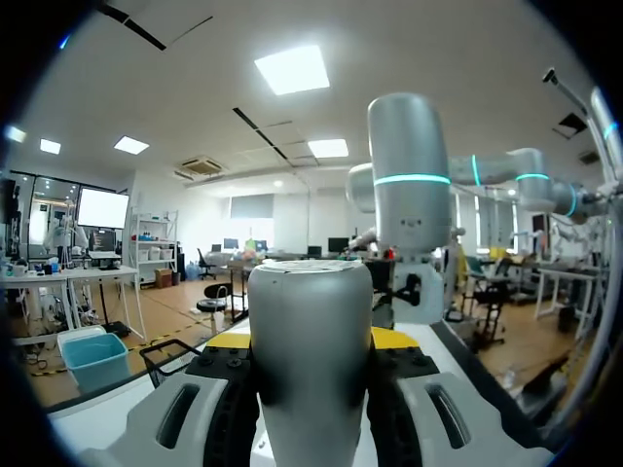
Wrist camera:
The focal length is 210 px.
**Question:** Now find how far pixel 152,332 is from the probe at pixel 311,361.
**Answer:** 2.54 meters

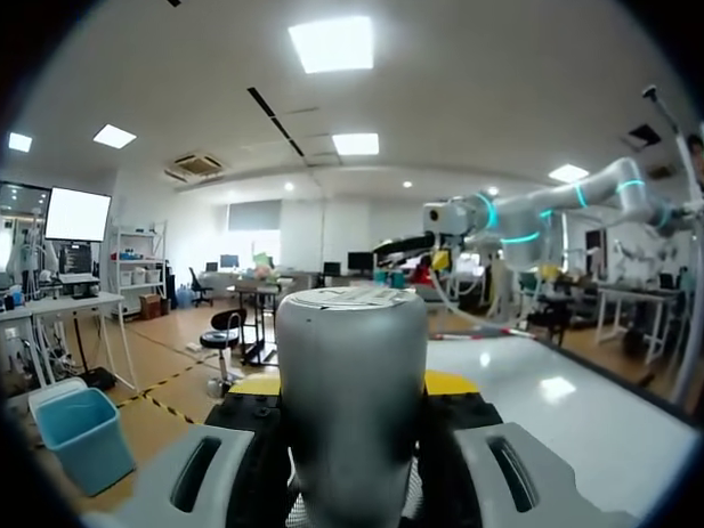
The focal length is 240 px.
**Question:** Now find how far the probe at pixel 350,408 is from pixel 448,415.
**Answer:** 0.03 meters

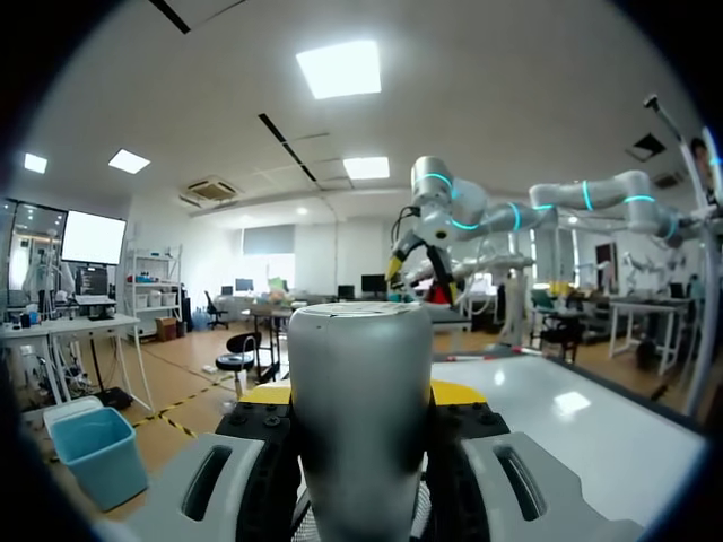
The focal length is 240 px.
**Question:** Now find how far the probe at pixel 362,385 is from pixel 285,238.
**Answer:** 5.24 meters

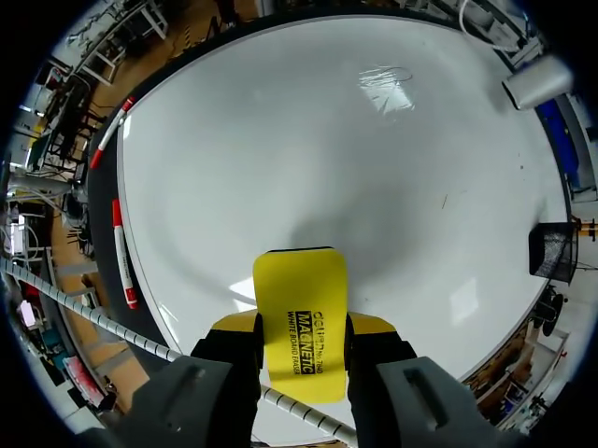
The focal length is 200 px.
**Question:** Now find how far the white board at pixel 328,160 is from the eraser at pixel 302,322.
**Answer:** 0.13 meters

